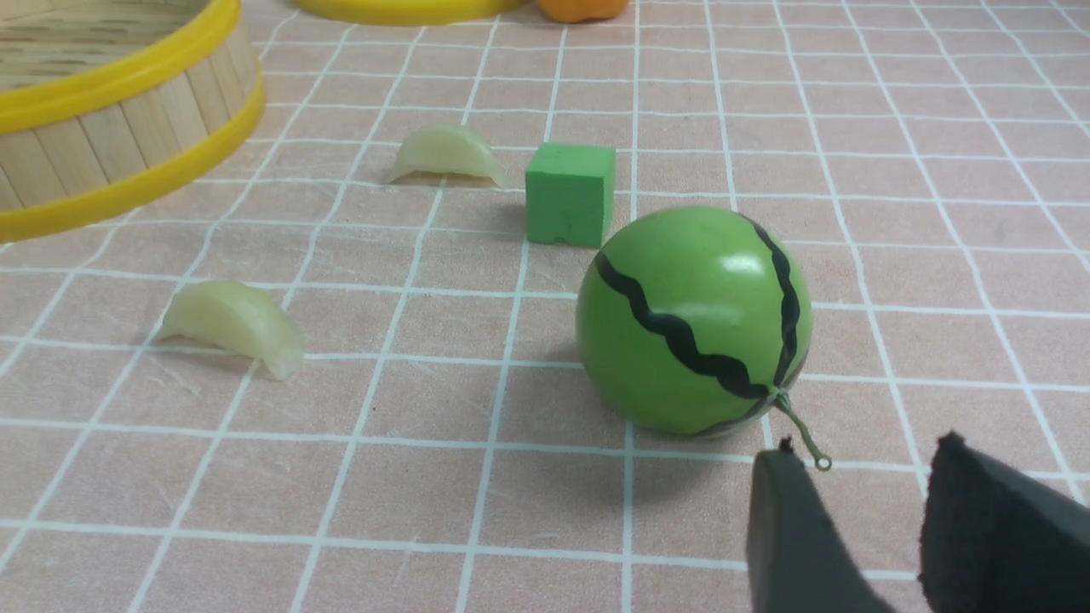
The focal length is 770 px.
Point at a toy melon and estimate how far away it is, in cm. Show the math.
Position in the image: (694, 322)
Endpoints: (579, 294), (809, 348)
Apparent size = √((809 - 579)² + (348 - 294)²) = 236 px
Actual size ≈ 7.4 cm
Depth = focal length · actual size / apparent size = 770 · 7.4 / 236 = 24.1 cm
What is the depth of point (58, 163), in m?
0.355
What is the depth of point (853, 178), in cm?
39.3
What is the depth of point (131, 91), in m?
0.359
